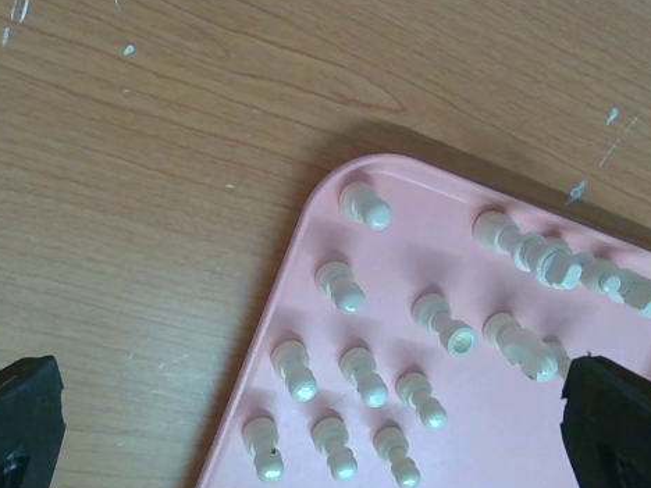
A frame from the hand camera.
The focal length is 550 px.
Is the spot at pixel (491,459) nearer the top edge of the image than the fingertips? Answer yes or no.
No.
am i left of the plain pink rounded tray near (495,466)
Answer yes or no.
Yes.
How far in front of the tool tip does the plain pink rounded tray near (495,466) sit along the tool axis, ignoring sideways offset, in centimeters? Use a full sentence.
In the pointing direction, the distance still to close between the jaws and the plain pink rounded tray near (495,466) is 12.3 cm.
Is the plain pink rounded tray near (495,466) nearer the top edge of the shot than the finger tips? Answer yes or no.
No.
